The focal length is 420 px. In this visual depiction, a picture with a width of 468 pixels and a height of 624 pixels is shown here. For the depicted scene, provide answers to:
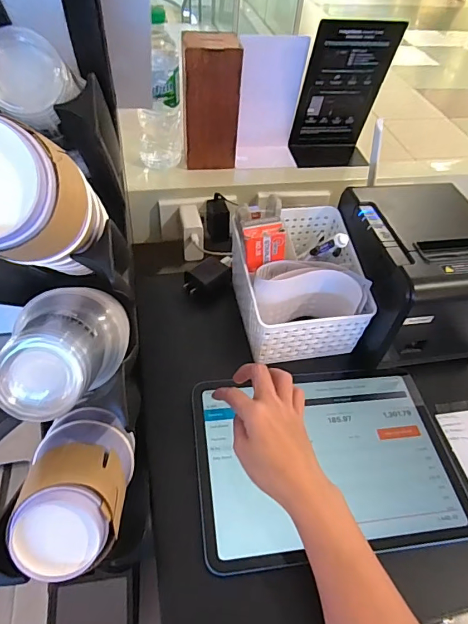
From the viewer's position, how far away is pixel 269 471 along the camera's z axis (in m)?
0.34

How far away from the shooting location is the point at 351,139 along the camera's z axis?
72.4 cm

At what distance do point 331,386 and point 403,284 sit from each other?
0.448 ft

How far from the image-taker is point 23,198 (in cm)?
19.9

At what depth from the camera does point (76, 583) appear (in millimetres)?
396

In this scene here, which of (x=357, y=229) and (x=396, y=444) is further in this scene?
(x=357, y=229)

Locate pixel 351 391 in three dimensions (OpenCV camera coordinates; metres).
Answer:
(0.128, 0.087, 0.458)

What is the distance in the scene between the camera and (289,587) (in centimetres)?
33.8

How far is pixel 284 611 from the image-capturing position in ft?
1.08

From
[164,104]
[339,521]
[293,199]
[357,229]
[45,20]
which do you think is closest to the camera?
[339,521]

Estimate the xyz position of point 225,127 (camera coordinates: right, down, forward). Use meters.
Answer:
(-0.012, -0.270, 0.612)

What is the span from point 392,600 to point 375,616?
2.0 centimetres

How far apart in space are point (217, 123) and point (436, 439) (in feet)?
1.63

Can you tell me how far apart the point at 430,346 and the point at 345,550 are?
0.28m

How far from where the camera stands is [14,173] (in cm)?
19.7

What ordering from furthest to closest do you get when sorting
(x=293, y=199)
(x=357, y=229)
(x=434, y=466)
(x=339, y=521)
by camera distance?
(x=293, y=199) → (x=357, y=229) → (x=434, y=466) → (x=339, y=521)

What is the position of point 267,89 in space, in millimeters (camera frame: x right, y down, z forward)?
(50, -335, 631)

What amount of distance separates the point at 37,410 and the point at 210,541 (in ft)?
0.61

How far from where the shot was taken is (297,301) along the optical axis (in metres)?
0.47

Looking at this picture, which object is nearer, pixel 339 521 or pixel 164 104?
pixel 339 521

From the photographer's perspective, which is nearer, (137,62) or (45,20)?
(45,20)

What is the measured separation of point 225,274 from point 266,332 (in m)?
0.14

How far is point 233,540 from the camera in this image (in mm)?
355
